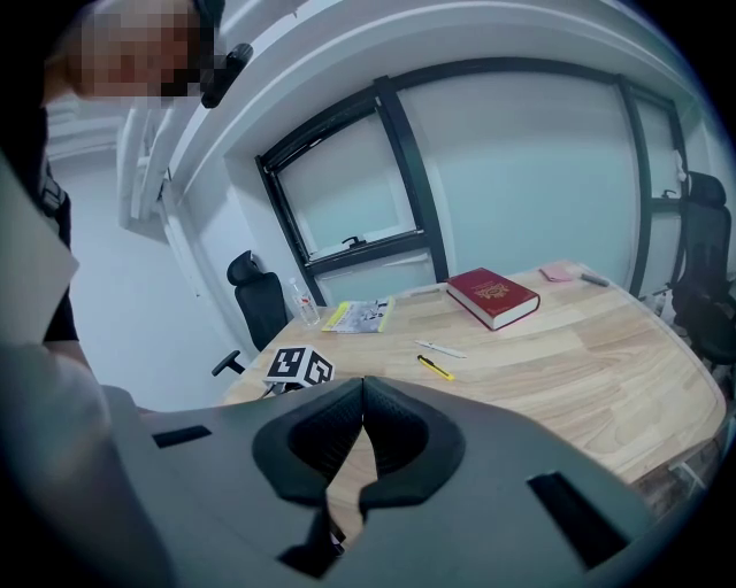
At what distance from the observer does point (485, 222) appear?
0.833 meters

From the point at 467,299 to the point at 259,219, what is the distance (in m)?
1.208

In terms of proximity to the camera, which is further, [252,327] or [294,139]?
[252,327]

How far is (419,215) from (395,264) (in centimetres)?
35.2

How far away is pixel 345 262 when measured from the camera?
1.159 metres

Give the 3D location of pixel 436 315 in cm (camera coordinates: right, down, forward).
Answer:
(23.4, 8.2, 53.9)

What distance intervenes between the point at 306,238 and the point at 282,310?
0.583 m

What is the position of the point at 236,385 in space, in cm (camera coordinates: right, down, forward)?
(-48.9, 36.2, 51.7)

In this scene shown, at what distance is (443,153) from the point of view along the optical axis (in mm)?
741

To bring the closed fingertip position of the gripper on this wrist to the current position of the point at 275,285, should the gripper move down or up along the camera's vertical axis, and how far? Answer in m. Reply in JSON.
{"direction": "up", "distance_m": 0.081}

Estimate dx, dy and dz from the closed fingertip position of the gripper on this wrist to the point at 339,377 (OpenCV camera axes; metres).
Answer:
(-0.061, 0.182, 0.328)

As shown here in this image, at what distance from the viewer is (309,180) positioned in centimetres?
100.3

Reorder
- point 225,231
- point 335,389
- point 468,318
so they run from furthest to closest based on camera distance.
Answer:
1. point 225,231
2. point 468,318
3. point 335,389

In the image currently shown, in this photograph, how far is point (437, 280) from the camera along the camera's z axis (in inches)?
38.71

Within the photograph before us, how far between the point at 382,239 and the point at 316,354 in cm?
90.2

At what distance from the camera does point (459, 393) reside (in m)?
0.285

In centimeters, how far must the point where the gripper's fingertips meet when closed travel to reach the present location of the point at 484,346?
39.7

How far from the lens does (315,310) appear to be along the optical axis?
0.779m

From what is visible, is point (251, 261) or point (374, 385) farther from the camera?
point (251, 261)

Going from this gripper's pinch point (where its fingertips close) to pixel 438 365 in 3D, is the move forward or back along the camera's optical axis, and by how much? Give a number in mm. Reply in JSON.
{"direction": "forward", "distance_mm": 257}

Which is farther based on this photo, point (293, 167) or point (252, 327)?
point (252, 327)

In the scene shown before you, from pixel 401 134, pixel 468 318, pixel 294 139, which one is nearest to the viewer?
pixel 468 318

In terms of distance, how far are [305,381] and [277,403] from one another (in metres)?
0.173

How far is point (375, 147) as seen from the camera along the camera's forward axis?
31.94 inches

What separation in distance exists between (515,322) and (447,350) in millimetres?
210

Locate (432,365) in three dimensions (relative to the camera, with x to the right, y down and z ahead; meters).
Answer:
(0.157, 0.175, 0.366)

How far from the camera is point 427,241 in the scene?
2.979 feet
